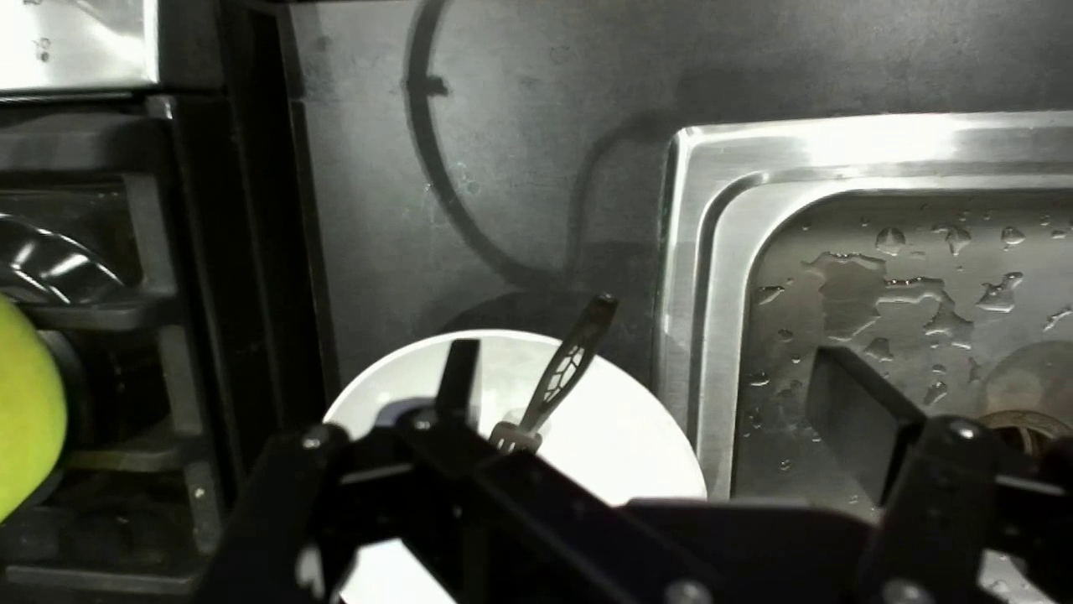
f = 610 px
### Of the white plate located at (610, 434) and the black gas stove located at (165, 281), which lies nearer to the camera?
The nearer one is the black gas stove.

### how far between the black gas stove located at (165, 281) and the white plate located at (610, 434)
Close to 19.5 centimetres.

